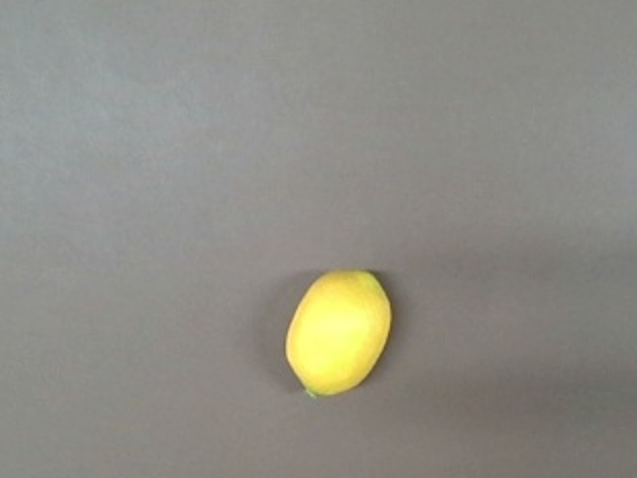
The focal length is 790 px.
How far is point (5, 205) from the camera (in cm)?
53.6
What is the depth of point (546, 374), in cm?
56.6
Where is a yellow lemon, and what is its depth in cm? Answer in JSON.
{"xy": [337, 333], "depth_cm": 49.9}
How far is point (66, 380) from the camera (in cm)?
55.9
